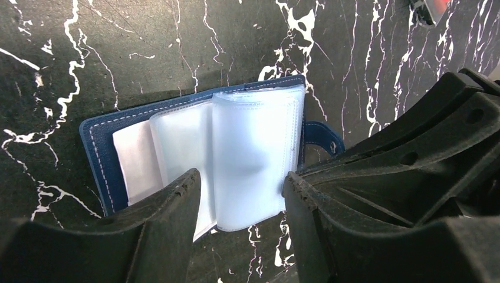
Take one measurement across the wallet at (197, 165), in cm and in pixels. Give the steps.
Actual size ≈ 17.1 cm
Opposite edges: (98, 189), (336, 133)
Size in the image = √((336 - 98)² + (189 - 133)²) = 244 px
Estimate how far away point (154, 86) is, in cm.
14.4
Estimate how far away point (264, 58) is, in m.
0.179
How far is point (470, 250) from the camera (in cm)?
3.1
